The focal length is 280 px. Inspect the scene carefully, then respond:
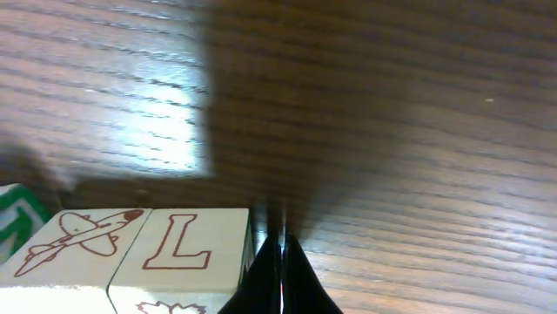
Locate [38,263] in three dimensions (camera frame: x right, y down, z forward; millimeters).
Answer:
(-61, 28, 72)

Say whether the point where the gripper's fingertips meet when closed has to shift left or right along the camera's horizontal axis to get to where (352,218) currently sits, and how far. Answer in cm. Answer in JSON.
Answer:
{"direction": "right", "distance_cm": 2.5}

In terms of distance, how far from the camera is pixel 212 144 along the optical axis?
7.8 cm

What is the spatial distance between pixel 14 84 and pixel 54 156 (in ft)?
0.069

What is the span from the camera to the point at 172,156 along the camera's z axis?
0.080 meters

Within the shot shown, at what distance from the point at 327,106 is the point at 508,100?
4.5cm

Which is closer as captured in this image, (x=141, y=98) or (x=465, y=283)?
(x=141, y=98)

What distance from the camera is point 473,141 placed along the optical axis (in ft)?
0.250

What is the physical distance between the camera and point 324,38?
2.51 inches

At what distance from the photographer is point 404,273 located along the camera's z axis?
0.339ft

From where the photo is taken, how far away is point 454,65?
0.217 ft

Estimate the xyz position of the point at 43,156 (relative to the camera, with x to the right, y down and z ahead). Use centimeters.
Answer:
(-6.7, 0.0, 8.0)

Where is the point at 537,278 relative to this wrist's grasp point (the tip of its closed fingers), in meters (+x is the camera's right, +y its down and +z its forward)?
(0.097, 0.010, 0.009)

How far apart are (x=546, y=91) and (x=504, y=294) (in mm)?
83

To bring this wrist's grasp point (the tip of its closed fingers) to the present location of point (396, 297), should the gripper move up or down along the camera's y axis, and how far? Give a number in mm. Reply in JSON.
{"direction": "down", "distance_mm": 21}

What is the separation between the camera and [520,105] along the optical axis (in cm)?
7.1

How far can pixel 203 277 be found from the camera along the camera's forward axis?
0.221 feet

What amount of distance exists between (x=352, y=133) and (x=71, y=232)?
85 millimetres

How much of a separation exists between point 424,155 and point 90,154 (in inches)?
3.72

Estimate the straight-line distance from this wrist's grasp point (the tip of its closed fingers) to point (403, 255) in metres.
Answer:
0.045

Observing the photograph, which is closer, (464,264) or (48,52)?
(48,52)

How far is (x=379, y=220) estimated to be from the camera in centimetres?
9.0

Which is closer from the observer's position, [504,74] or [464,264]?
[504,74]

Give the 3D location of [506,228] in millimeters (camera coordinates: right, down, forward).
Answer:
(76, 24, 92)
